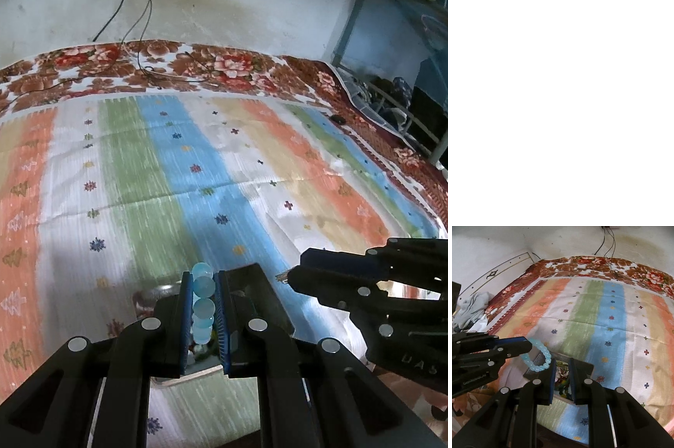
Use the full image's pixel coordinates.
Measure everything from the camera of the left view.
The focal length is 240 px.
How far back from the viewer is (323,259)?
14.1cm

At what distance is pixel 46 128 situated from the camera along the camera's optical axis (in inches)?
15.98

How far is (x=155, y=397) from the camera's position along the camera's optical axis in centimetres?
19.3

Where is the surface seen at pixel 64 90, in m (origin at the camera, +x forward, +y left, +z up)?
(0.528, 0.488, 0.420)

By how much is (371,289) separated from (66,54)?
113.8cm

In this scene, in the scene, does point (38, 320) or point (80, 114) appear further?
point (80, 114)

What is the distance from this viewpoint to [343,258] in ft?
0.44

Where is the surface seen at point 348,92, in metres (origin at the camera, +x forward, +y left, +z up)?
(1.069, -0.733, 0.736)

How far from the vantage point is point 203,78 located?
30.00 inches

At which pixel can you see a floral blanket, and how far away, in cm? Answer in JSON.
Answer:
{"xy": [226, 64], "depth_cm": 82.5}

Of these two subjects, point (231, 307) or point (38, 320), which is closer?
point (231, 307)

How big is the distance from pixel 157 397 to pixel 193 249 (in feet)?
0.66

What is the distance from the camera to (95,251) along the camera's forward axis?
0.921ft

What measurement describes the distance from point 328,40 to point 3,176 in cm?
165.2

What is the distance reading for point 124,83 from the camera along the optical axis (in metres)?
0.62

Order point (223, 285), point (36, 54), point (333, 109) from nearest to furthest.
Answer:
point (223, 285) < point (36, 54) < point (333, 109)

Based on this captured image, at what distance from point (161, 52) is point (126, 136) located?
0.61m

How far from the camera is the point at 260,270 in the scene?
9.94 inches
